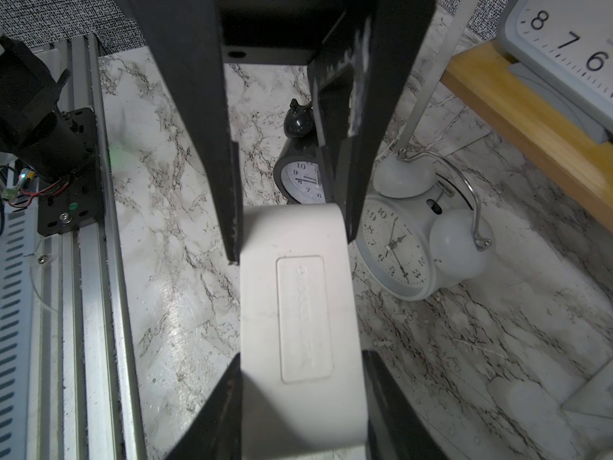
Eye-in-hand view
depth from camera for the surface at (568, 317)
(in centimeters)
29 centimeters.
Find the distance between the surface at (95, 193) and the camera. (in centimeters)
33 centimeters.
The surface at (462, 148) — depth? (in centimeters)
39 centimeters.
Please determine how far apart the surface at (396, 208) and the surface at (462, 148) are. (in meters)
0.26 meters.
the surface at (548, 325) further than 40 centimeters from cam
No.
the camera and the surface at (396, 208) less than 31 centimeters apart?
Yes.
